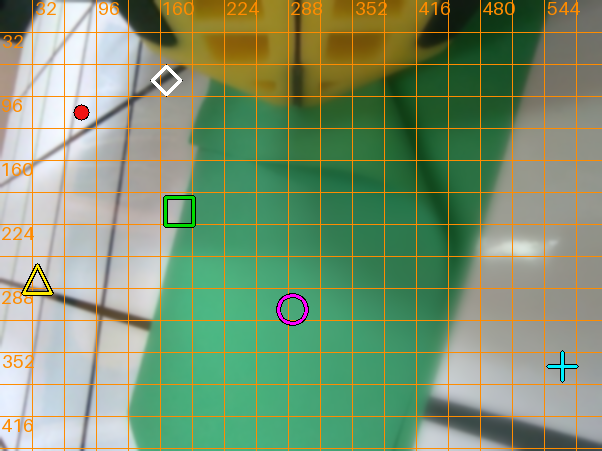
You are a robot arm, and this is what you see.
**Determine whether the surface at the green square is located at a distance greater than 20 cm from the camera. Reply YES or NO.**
NO

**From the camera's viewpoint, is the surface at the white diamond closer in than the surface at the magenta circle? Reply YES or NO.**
NO

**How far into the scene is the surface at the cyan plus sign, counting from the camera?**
5 cm

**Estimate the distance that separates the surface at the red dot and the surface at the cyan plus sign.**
27 cm

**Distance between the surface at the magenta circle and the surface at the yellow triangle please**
24 cm

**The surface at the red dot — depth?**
24 cm

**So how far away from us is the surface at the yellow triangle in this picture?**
25 cm

